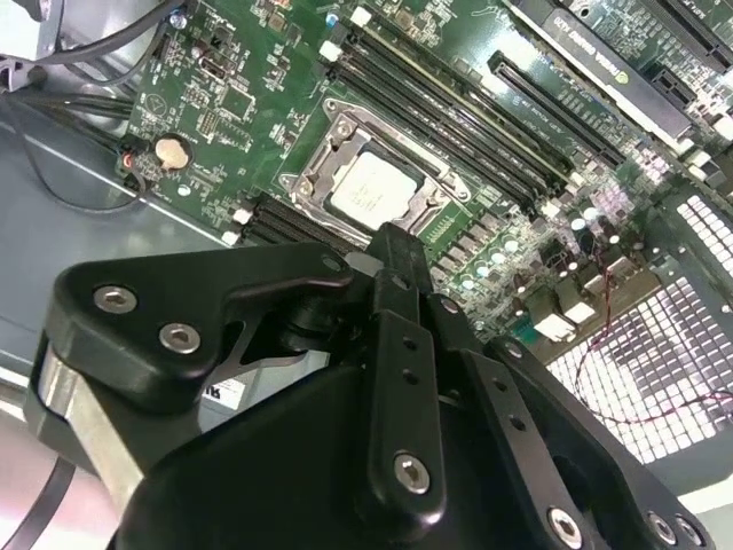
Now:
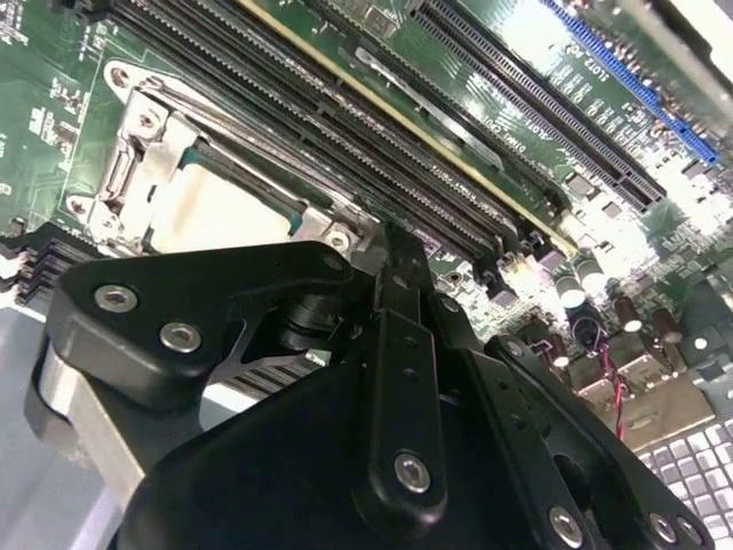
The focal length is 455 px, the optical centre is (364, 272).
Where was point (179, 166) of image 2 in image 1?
[357, 154]
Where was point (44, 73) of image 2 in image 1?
[287, 105]
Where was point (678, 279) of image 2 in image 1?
[640, 211]
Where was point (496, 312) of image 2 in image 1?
[532, 238]
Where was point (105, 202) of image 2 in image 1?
[307, 176]
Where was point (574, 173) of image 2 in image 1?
[576, 150]
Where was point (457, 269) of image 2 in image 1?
[509, 211]
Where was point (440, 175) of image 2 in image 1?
[502, 154]
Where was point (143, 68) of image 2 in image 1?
[344, 101]
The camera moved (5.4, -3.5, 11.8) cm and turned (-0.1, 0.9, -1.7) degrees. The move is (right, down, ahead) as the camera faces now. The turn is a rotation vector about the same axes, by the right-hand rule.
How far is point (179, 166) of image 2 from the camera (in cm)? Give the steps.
Match in image 1: (357, 154)
Lens distortion: small
With the camera's turn undone = (357, 154) rotated by (0.1, -0.9, 1.7) degrees = (353, 153)
Disparity in x = 353 - 179 = 174 px
Pixels from centre = 353 - 364 = -11 px
Depth = (focal length * move right - pixels from centre * move ahead) / disparity = (455 * 5.4 - (-11) * 11.8) / 174 = (2457 - (-129.8)) / 174 = 2586.8 / 174 = 14.9 cm
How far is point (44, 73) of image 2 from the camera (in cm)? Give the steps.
Match in image 1: (287, 105)
Lens distortion: small
With the camera's turn undone = (287, 105) rotated by (0.1, -0.9, 1.7) degrees = (285, 101)
Disparity in x = 285 - 44 = 241 px
Pixels from centre = 285 - 364 = -79 px
Depth = (focal length * move right - pixels from centre * move ahead) / disparity = (455 * 5.4 - (-79) * 11.8) / 241 = (2457 - (-932.2)) / 241 = 3389.2 / 241 = 14.1 cm
